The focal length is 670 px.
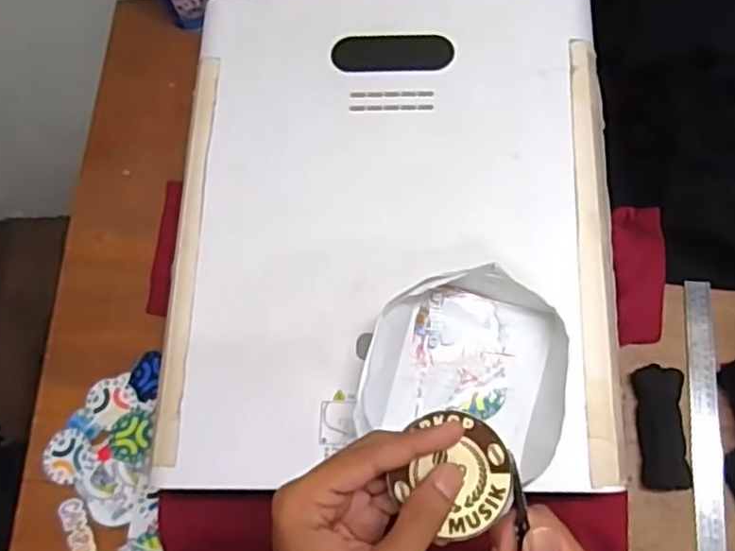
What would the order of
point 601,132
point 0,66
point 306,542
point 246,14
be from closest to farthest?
point 306,542, point 601,132, point 246,14, point 0,66

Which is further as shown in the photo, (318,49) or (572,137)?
(318,49)

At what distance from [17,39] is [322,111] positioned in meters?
1.32

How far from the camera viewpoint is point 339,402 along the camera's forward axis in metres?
0.57

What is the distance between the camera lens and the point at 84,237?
847 millimetres

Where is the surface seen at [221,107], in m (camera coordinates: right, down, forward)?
(-0.145, -0.169, 0.689)

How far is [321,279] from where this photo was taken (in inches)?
23.91

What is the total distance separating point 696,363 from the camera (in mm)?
705

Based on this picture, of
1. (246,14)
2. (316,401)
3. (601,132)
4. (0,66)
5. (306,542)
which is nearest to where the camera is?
(306,542)

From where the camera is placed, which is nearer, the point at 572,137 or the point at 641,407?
the point at 572,137

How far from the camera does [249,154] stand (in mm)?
667

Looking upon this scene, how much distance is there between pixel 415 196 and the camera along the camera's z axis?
0.63 metres

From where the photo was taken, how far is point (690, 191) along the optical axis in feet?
2.26

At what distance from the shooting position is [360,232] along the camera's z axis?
619 mm

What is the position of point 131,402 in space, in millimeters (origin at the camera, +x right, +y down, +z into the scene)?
(-262, 143, 767)

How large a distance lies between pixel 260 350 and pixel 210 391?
5.5 centimetres

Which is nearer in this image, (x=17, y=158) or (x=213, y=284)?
(x=213, y=284)

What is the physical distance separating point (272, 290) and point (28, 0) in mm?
1401

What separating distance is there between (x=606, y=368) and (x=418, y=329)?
16.6cm

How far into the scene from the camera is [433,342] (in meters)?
0.57

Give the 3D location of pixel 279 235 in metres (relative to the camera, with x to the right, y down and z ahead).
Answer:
(-0.080, -0.036, 0.626)

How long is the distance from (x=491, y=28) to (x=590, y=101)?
127 millimetres
